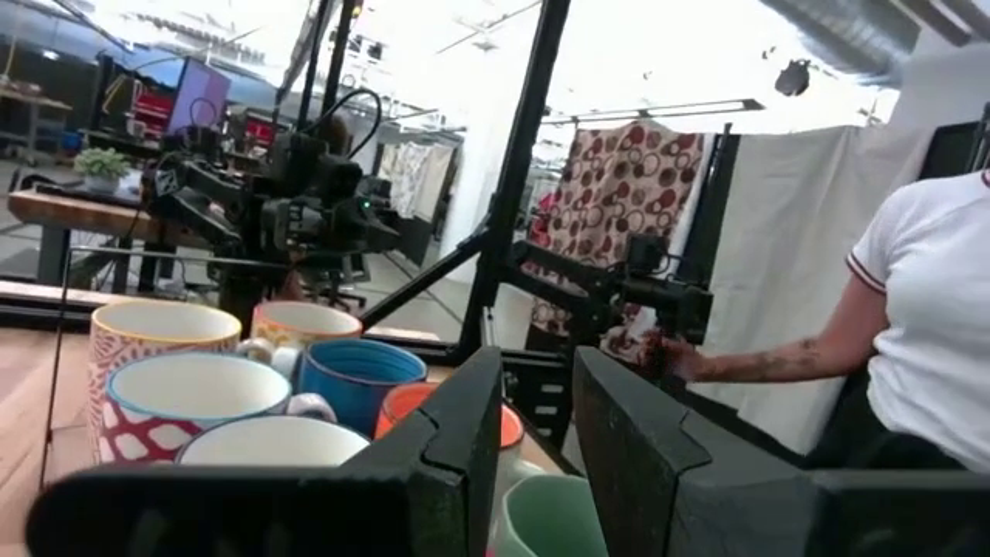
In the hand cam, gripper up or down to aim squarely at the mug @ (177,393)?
down

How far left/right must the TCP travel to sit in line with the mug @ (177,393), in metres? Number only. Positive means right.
-0.173

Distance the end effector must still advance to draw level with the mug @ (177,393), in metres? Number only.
0.120

